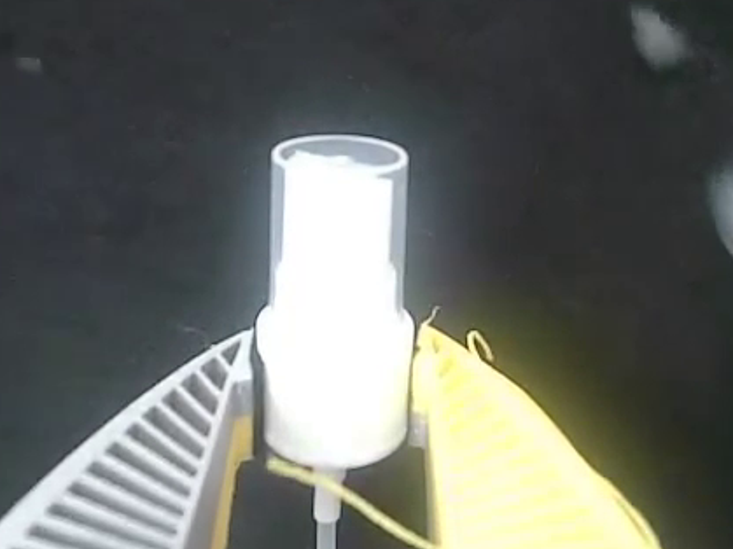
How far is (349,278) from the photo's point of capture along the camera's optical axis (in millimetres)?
115

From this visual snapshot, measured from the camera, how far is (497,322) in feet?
0.531

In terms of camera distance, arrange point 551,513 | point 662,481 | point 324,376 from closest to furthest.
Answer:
point 551,513
point 324,376
point 662,481

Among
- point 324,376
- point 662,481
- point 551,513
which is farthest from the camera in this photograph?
point 662,481

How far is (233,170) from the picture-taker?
16.7 cm

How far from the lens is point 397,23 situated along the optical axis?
167 millimetres

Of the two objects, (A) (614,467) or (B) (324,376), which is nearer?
(B) (324,376)

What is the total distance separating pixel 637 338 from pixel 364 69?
0.078 metres

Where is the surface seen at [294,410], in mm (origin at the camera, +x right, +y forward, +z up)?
(-11, 121, -20)

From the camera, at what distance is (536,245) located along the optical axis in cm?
16.2

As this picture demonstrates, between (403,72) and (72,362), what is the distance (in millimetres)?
92

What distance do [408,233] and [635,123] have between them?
5.1 cm

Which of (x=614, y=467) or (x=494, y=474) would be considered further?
(x=614, y=467)

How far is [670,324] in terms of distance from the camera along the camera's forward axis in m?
0.160

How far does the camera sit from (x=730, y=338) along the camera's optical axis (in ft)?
0.521

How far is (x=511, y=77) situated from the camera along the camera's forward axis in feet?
0.540

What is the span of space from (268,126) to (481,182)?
46mm

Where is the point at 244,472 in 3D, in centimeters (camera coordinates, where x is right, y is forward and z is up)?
(-2.5, 16.6, -4.1)

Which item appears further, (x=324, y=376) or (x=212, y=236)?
(x=212, y=236)

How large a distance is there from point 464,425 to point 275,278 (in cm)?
3.6

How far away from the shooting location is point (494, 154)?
0.164 meters

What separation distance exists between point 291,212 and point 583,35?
0.085m

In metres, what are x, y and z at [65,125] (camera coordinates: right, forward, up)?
(-0.065, 0.170, 0.032)
